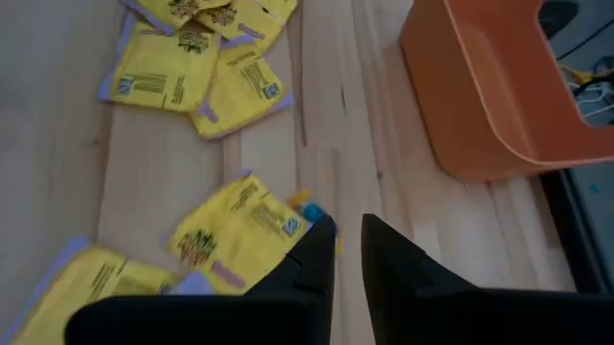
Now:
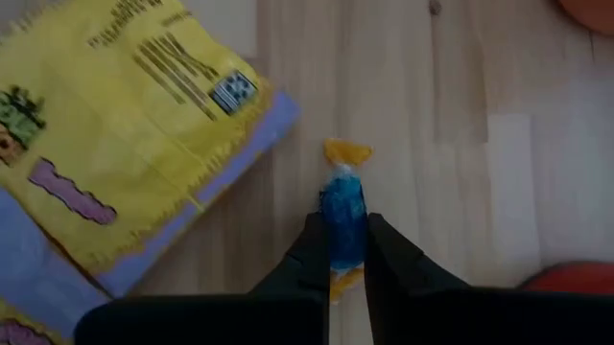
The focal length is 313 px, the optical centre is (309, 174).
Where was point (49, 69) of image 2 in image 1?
[214, 221]
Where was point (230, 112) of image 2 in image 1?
[290, 236]
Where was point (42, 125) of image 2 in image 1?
[213, 246]
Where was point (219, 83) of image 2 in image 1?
[285, 224]
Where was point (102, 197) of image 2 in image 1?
[238, 277]
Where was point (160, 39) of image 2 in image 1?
[259, 205]
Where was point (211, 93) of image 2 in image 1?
[282, 228]
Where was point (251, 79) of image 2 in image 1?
[298, 220]
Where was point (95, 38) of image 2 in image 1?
[233, 207]
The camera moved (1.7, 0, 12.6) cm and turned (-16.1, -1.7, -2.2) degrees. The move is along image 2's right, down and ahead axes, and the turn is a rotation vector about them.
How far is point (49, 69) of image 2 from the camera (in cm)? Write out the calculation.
Match in image 1: (214, 221)
Lens distortion: small
Corrected for the turn = (214, 221) rotated by (16.1, 1.7, 2.2) degrees = (224, 129)
Disparity in x = 224 − 49 = 175 px
Pixels from centre = 224 − 309 = -85 px
Depth = (focal length × move right − pixels from centre × move ahead) / disparity = (313 × 1.7 − (-85) × 12.6) / 175 = (532.1 − (-1071)) / 175 = 1603.1 / 175 = 9.2 cm
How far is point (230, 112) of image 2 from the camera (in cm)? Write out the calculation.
Match in image 1: (290, 236)
Lens distortion: small
Corrected for the turn = (290, 236) rotated by (16.1, 1.7, 2.2) degrees = (299, 147)
Disparity in x = 299 − 230 = 69 px
Pixels from centre = 299 − 309 = -10 px
Depth = (focal length × move right − pixels from centre × move ahead) / disparity = (313 × 1.7 − (-10) × 12.6) / 69 = (532.1 − (-126)) / 69 = 658.1 / 69 = 9.5 cm
